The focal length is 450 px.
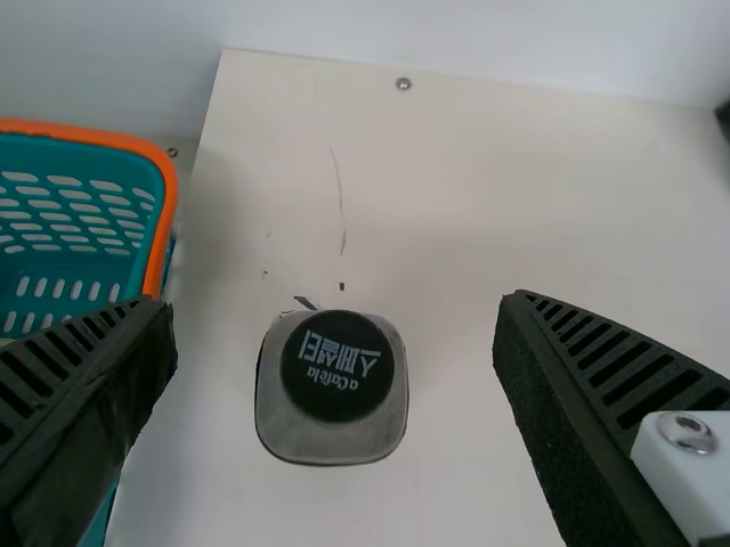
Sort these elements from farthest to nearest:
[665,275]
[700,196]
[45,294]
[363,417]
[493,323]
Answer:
[45,294]
[700,196]
[665,275]
[493,323]
[363,417]

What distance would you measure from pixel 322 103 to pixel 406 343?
0.225 metres

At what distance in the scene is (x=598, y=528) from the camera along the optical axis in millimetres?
66

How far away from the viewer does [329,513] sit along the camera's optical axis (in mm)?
280

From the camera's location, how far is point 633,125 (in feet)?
1.389

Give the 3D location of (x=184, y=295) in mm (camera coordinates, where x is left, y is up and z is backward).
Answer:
(131, -21, -322)

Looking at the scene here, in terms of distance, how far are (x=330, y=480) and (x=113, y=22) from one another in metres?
0.422

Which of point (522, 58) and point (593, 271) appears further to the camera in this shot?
point (522, 58)

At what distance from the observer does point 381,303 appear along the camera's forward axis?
33.4 cm

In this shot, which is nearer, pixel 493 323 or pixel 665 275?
pixel 493 323

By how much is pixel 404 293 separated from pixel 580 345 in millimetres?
248

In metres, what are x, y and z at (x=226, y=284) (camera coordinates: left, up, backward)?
(0.102, -0.013, -0.328)

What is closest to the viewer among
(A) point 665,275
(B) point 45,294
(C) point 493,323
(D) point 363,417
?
(D) point 363,417

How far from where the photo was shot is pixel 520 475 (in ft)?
0.981

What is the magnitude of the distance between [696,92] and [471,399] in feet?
1.231

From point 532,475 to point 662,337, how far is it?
0.508 feet

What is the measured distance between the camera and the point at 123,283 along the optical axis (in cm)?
46.2

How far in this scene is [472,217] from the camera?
36.9cm

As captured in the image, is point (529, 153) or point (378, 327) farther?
point (529, 153)

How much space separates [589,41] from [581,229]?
16.5 cm

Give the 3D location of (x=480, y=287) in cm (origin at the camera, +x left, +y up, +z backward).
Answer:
(-9.0, -1.6, -34.6)

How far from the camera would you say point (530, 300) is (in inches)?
4.38

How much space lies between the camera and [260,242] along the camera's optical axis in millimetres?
343
